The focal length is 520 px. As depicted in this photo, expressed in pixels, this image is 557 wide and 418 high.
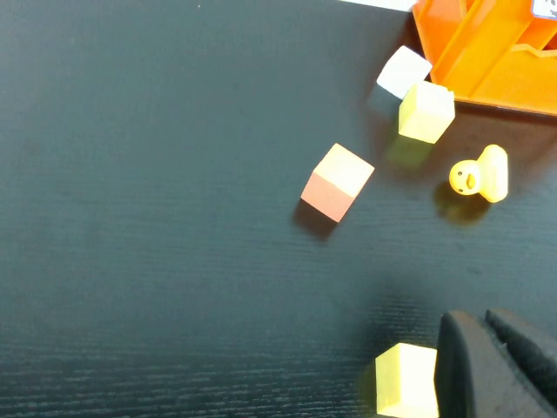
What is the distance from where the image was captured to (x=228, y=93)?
1.547 feet

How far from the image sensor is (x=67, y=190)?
1.250 feet

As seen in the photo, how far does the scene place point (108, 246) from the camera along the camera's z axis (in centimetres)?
36.4

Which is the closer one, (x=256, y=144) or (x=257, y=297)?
(x=257, y=297)

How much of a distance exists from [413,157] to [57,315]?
0.324 m

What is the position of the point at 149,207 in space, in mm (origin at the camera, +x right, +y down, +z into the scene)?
(-93, -7, 388)

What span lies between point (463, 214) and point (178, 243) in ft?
0.806

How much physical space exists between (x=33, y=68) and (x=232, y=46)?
178 mm

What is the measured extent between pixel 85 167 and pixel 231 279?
0.139 meters

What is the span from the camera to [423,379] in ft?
1.084

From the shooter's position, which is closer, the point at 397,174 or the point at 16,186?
the point at 16,186

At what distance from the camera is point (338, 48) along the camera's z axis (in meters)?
0.543

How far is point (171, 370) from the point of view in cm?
32.8

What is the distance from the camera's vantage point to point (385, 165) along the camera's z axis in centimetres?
46.8

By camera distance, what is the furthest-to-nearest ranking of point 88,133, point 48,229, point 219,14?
point 219,14, point 88,133, point 48,229

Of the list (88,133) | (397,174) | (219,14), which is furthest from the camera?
(219,14)

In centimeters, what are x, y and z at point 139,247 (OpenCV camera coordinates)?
(-9.5, 2.2, 36.9)

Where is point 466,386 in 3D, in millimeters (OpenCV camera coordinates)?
(33, 29, 91)

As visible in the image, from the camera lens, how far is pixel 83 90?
1.431 ft

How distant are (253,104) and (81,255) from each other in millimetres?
204

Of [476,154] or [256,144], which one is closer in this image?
[256,144]

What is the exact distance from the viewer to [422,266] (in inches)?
16.40
